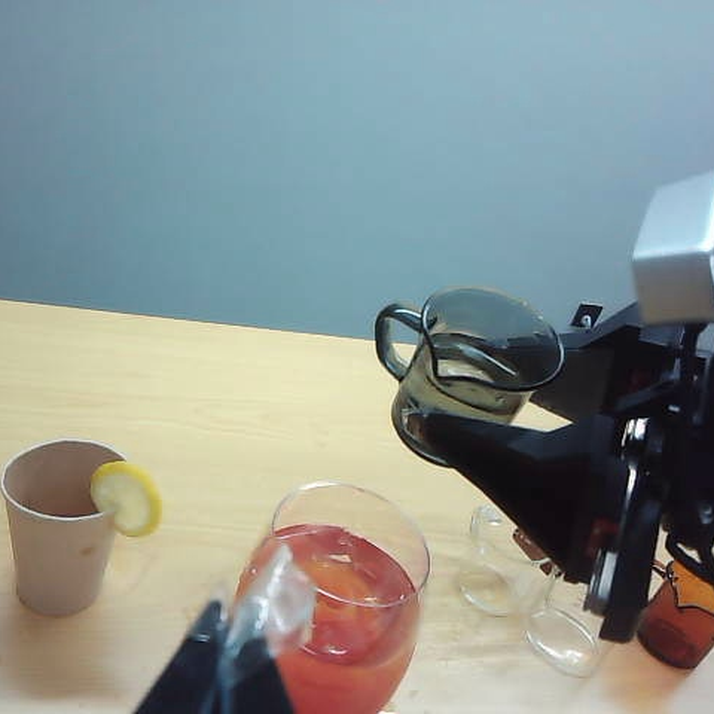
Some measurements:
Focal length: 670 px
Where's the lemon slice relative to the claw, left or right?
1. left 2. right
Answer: 1.
